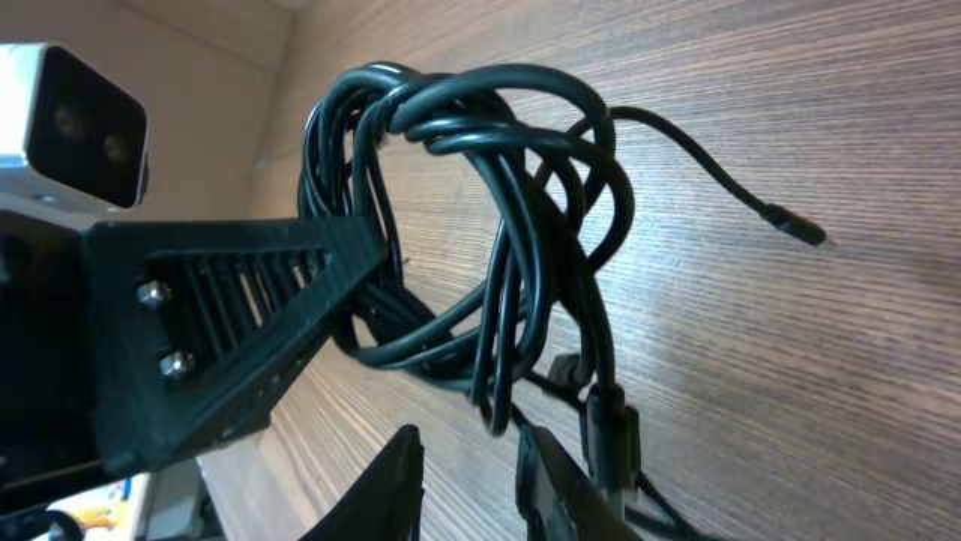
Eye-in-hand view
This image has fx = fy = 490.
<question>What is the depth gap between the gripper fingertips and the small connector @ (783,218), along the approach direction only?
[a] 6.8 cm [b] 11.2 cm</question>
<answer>[b] 11.2 cm</answer>
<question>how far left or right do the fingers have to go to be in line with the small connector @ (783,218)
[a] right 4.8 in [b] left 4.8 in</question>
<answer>[a] right 4.8 in</answer>
